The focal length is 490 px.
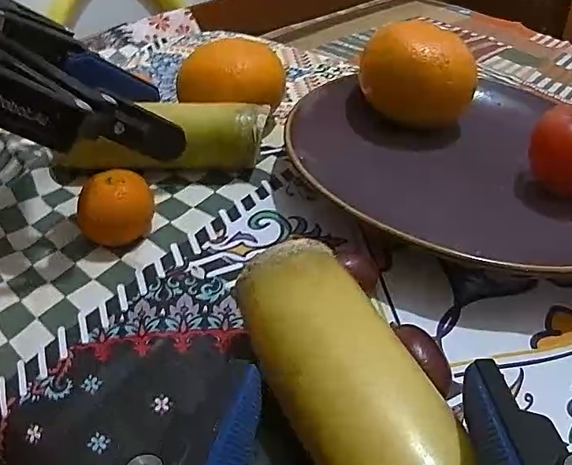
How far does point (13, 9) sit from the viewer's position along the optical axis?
0.198m

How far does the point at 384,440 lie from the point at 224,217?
0.456 feet

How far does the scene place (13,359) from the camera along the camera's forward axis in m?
0.153

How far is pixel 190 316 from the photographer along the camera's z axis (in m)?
0.172

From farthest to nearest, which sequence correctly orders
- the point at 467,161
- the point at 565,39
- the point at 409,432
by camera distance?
the point at 565,39
the point at 467,161
the point at 409,432

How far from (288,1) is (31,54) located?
0.901m

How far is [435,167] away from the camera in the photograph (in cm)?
23.9

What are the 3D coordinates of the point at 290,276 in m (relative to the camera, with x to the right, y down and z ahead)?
(0.001, 0.012, 0.137)

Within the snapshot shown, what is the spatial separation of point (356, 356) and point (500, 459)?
0.046 m

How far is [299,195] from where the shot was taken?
23.2cm

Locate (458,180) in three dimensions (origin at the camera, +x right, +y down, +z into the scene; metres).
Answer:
(0.085, -0.026, 0.230)

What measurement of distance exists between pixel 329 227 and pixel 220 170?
7.0cm

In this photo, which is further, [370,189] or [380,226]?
[370,189]

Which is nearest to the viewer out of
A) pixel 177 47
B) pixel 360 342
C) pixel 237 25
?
pixel 360 342

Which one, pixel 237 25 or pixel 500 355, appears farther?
pixel 237 25

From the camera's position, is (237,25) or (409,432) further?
(237,25)

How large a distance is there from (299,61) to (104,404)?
312mm

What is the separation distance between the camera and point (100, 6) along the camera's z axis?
4.012 feet

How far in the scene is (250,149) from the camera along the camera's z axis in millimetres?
227

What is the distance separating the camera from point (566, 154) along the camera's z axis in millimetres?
196

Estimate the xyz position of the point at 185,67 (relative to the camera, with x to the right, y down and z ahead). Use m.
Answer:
(-0.059, -0.094, 0.265)

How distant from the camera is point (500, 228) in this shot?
0.197 metres

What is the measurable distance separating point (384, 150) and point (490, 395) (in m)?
0.178
